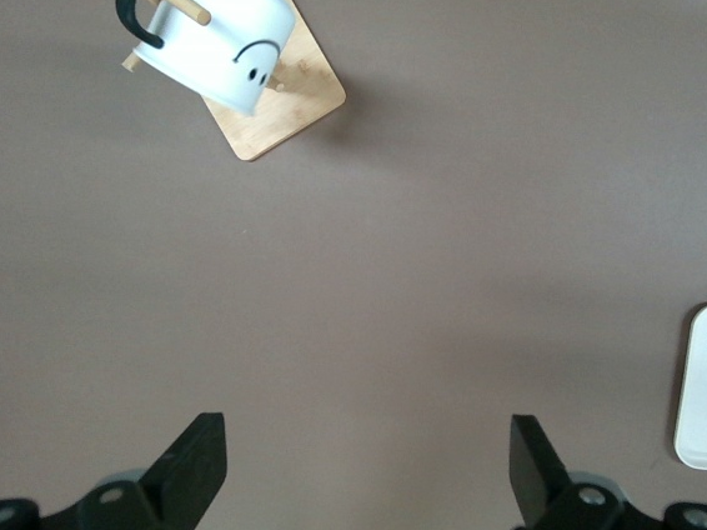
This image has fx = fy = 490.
Prompt: The cup, left or right of the fingertips, and how much, in centimeters? Roughly is fine. Tell me briefly.
Response: 11cm left, more or less.

Prompt: How far is it, along the gripper's heading, from the fingertips to the cup, in centimeters? Roughly is fine. Tell me briefly.
Response: About 19cm along the axis.

